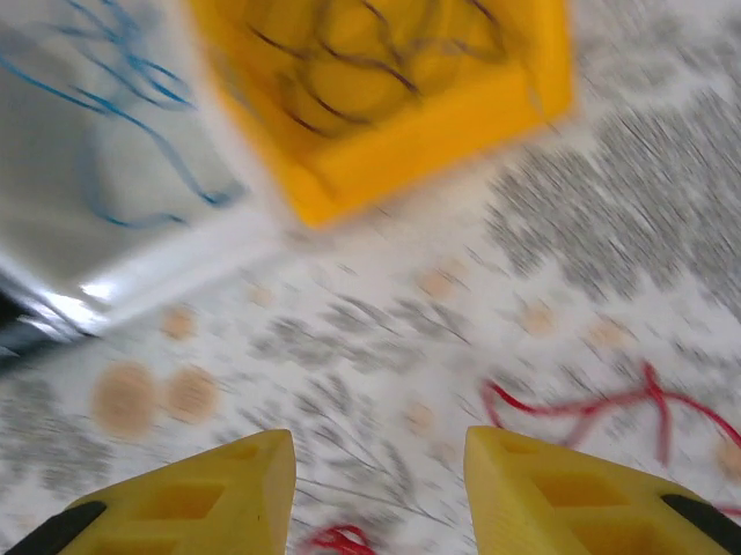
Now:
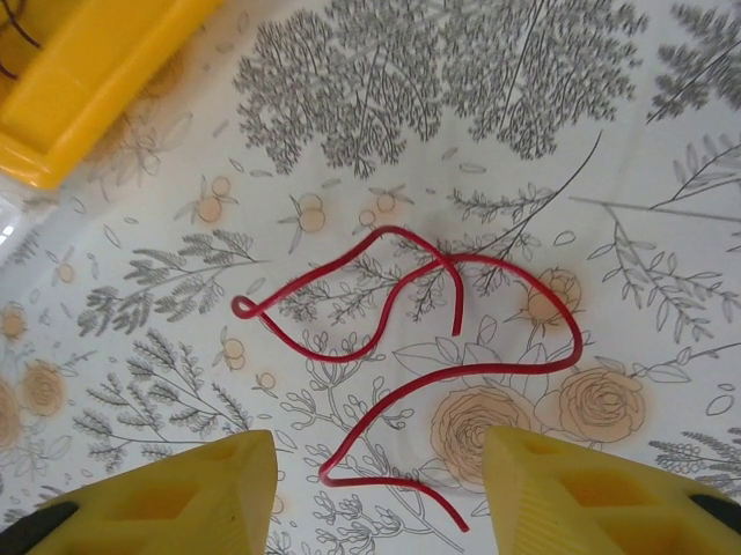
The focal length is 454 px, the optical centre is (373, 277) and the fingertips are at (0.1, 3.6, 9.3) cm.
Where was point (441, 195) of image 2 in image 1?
[663, 339]
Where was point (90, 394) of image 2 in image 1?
[243, 415]
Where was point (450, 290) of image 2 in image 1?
[652, 420]
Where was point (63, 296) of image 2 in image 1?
[247, 315]
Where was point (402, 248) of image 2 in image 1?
[617, 372]
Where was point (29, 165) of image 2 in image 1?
[314, 207]
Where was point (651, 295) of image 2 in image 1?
out of view
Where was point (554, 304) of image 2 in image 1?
out of view
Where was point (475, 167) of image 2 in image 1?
[699, 325]
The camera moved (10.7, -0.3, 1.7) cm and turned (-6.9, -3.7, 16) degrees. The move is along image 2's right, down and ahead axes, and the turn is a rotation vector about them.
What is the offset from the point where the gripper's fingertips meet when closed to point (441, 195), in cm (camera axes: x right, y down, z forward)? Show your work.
Match in image 1: (663, 339)
Lens distortion: small
Corrected for the turn = (663, 339) rotated by (6.9, 3.7, -16) degrees = (705, 196)
Shift in x = 705 − 441 = 264 px
Pixels from centre = 705 − 373 = 332 px
Depth = (focal length × move right − pixels from centre × move ahead) ÷ shift = (454 × 10.7 − 332 × 1.7) ÷ 264 = (4857.8 − 564.4) ÷ 264 = 4293.4 ÷ 264 = 16.3 cm
Right of the camera = (x − centre x) × depth ÷ focal length = (441 − 373) × 16.3 ÷ 454 = 2.4 cm
Down from the camera = (y − centre y) × depth ÷ focal length = (195 − 277) × 16.3 ÷ 454 = -2.9 cm
Offset = (right, down, depth) − fingertips = (2.4, -2.9, 16.3) − (0.1, 3.6, 9.3) = (2.3, -6.5, 7.0) cm
Would the fingertips close on that exact spot? no
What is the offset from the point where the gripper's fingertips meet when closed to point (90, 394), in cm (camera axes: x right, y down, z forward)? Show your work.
Match in image 1: (243, 415)
Lens distortion: small
Corrected for the turn = (243, 415) rotated by (6.9, 3.7, -16) degrees = (311, 381)
Shift in x = 311 − 90 = 221 px
Pixels from centre = 311 − 373 = -62 px
Depth = (focal length × move right − pixels from centre × move ahead) ÷ shift = (454 × 10.7 − (-62) × 1.7) ÷ 221 = (4857.8 − (-105.4)) ÷ 221 = 4963.2 ÷ 221 = 22.5 cm
Right of the camera ≈ -14.3 cm
Down from the camera ≈ 5.9 cm
Offset = (right, down, depth) − fingertips = (-14.3, 5.9, 22.5) − (0.1, 3.6, 9.3) = (-14.4, 2.3, 13.2) cm
Would the fingertips close on that exact spot? no
